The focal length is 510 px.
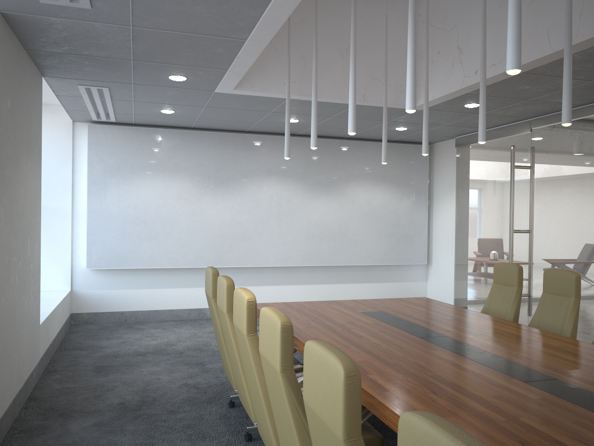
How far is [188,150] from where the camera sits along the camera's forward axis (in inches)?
364

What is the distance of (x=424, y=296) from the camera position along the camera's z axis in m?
11.0

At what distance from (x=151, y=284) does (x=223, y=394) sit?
168 inches

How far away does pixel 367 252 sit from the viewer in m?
10.3

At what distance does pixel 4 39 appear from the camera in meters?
4.26

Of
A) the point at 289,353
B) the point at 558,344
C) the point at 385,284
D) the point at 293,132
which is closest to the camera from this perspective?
the point at 289,353

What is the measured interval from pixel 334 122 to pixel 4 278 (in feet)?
18.7

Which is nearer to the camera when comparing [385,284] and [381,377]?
[381,377]

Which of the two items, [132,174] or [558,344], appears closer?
[558,344]

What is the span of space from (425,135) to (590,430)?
12.6 ft

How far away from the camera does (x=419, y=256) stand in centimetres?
1067

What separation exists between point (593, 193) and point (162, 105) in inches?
242

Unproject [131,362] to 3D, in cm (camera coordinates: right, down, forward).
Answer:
(-214, 180, 667)

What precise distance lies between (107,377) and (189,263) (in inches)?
135

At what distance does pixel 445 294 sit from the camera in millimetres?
10330

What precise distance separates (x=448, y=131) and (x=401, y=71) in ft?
8.38

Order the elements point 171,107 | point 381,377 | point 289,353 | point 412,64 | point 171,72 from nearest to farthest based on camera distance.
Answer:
1. point 289,353
2. point 381,377
3. point 412,64
4. point 171,72
5. point 171,107

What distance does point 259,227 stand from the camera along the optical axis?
965 centimetres

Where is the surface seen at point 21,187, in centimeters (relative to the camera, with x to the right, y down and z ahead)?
(-265, -34, 494)

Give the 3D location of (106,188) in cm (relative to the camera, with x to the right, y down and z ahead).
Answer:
(-327, -59, 883)

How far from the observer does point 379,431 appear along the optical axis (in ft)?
15.1

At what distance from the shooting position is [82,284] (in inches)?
351

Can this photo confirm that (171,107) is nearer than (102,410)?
No
